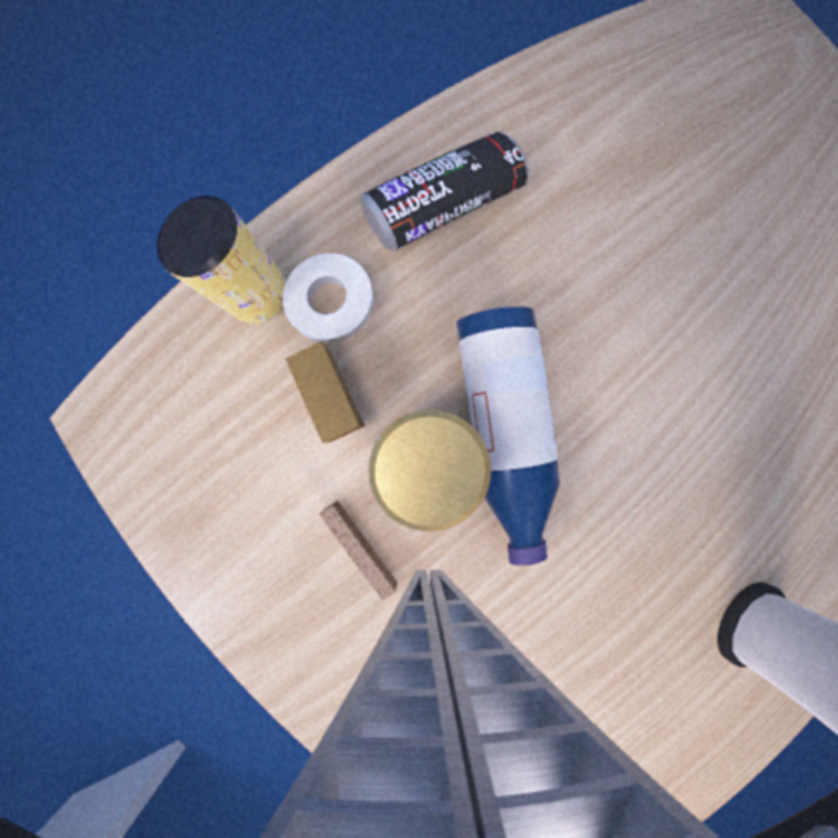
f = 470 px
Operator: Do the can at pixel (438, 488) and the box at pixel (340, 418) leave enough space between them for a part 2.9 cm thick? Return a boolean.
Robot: false
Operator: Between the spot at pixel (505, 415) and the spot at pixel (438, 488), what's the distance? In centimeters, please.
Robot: roughly 9.1 cm
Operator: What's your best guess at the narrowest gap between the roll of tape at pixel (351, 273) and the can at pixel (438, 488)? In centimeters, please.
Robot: roughly 7.8 cm
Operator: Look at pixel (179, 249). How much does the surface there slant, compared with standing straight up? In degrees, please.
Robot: roughly 90°
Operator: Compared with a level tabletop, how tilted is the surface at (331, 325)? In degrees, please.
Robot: roughly 0°
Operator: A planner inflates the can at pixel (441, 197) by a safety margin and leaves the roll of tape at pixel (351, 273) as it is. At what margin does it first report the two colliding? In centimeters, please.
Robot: roughly 2.6 cm
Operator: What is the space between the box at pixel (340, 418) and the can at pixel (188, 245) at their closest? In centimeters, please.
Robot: roughly 4.6 cm
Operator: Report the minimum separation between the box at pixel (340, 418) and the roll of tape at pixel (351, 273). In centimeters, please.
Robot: roughly 0.7 cm
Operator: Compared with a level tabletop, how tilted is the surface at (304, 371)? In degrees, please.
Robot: roughly 0°
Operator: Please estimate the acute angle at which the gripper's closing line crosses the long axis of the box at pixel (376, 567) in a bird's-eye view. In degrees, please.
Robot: roughly 55°
